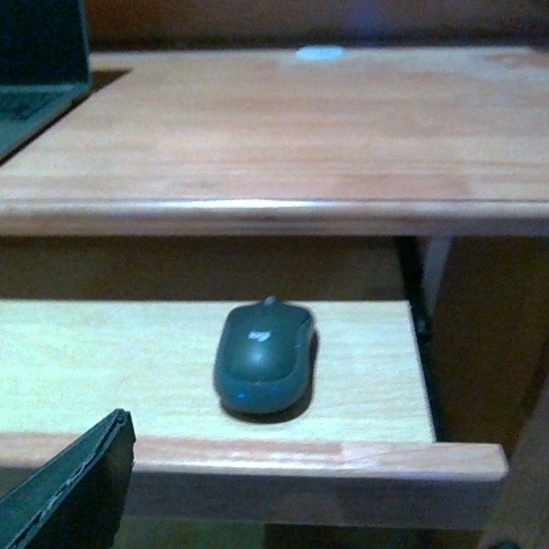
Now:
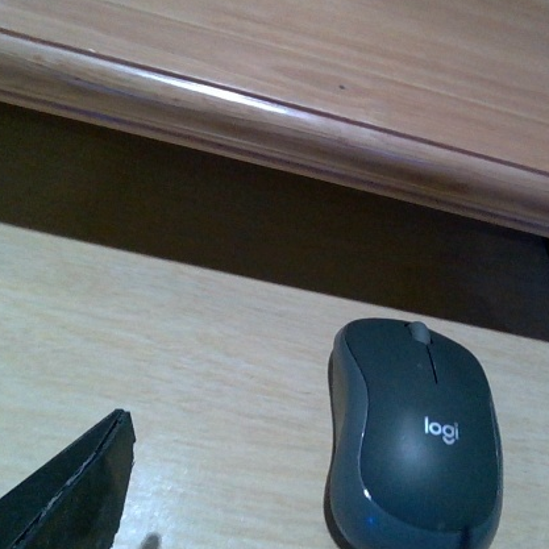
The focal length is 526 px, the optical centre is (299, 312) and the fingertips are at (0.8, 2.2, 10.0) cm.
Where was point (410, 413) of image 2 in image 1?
[246, 334]
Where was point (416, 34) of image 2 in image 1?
[263, 145]
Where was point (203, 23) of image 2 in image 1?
[135, 171]
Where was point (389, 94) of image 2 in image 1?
[230, 181]
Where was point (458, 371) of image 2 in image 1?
[280, 311]
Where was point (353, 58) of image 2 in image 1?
[216, 168]
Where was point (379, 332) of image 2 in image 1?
[246, 308]
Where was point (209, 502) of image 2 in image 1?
[157, 403]
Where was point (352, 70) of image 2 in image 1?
[213, 175]
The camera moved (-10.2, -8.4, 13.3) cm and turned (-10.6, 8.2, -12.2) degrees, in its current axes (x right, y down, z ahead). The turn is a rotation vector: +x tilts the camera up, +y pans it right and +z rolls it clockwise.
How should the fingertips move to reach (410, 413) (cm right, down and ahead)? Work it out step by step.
Match in image 1: (246, 334)
Lens distortion: small
Corrected for the turn = (246, 334) rotated by (10.6, -8.2, 12.2) degrees = (175, 216)
Parallax in x = 175 - 410 = -235 px
Pixels from centre = 175 - 299 = -124 px
Depth = (focal length × move right - pixels from centre × move ahead) / parallax = (526 × (-10.2) - (-124) × 13.3) / (-235) = (-5365.2 - (-1649.2)) / (-235) = -3716 / (-235) = 15.8 cm
Right of the camera = (x - centre x) × depth / focal length = (410 - 299) × 15.8 / 526 = 3.3 cm
Down from the camera = (y - centre y) × depth / focal length = (413 - 312) × 15.8 / 526 = 3.0 cm
Offset = (right, down, depth) - fingertips = (3.3, 3.0, 15.8) - (0.8, 2.2, 10.0) = (2.5, 0.8, 5.8) cm
Between the fingers? no
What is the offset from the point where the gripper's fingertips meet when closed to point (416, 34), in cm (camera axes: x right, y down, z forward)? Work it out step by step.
Match in image 1: (263, 145)
Lens distortion: small
Corrected for the turn = (263, 145) rotated by (10.6, -8.2, 12.2) degrees = (231, 14)
Parallax in x = 231 - 416 = -185 px
Pixels from centre = 231 - 299 = -68 px
Depth = (focal length × move right - pixels from centre × move ahead) / parallax = (526 × (-10.2) - (-68) × 13.3) / (-185) = (-5365.2 - (-904.4)) / (-185) = -4460.8 / (-185) = 24.1 cm
Right of the camera ≈ 5.5 cm
Down from the camera ≈ -12.8 cm
Offset = (right, down, depth) - fingertips = (5.5, -12.8, 24.1) - (0.8, 2.2, 10.0) = (4.7, -15.0, 14.1) cm
Between the fingers? no
